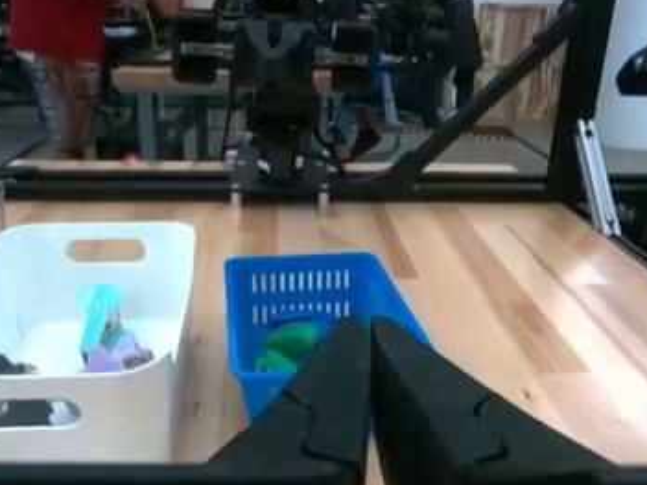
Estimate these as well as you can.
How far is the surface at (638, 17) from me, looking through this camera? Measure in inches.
144.1 in
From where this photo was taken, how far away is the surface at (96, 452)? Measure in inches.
11.2 in
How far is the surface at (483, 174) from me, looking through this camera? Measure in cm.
81.3 cm
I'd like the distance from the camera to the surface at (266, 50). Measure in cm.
51.4 cm
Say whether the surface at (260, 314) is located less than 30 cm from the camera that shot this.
No
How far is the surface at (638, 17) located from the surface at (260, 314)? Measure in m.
4.040 m
